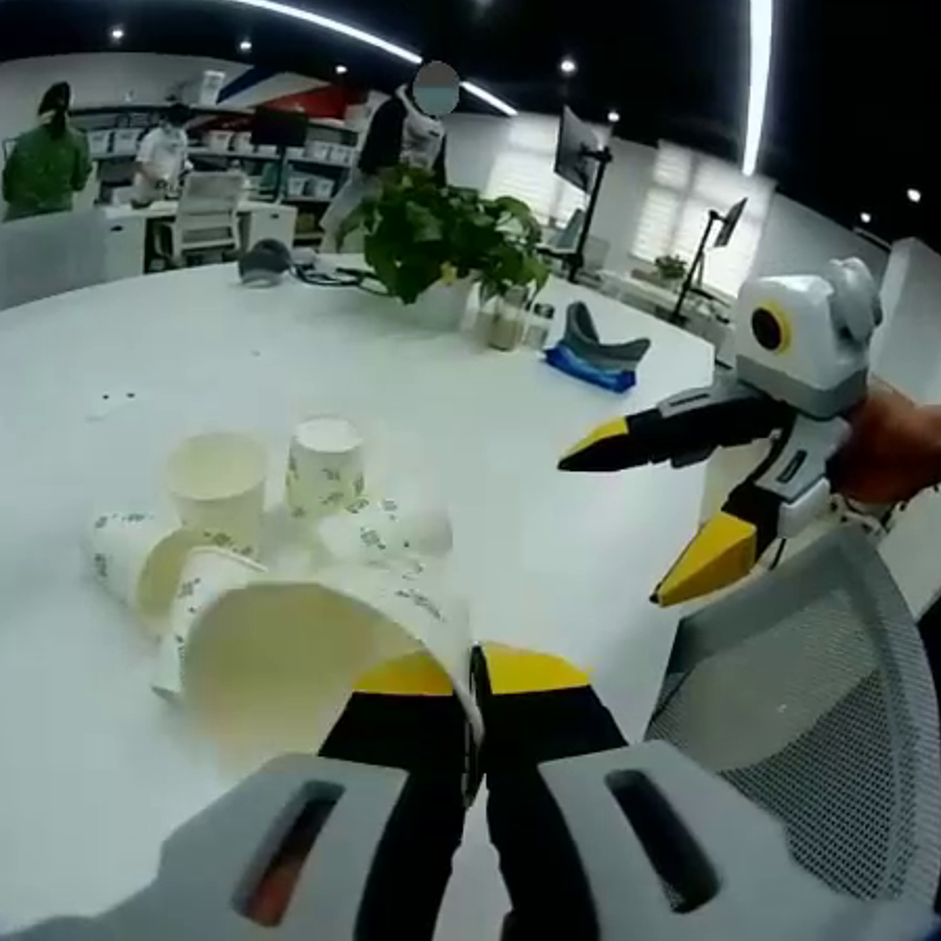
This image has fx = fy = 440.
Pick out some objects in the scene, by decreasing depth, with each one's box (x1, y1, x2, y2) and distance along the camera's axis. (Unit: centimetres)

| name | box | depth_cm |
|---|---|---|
| green potted plant | [654, 254, 690, 289] | 389.1 |
| computer monitor | [249, 107, 308, 149] | 290.1 |
| white office chair | [168, 170, 247, 266] | 222.5 |
| computer monitor | [553, 107, 601, 193] | 188.6 |
| small glass jar | [524, 302, 555, 350] | 86.5 |
| small glass jar | [488, 285, 526, 350] | 83.4 |
| blue tissue pack | [545, 344, 637, 394] | 80.8 |
| green potted plant | [340, 166, 549, 329] | 70.9 |

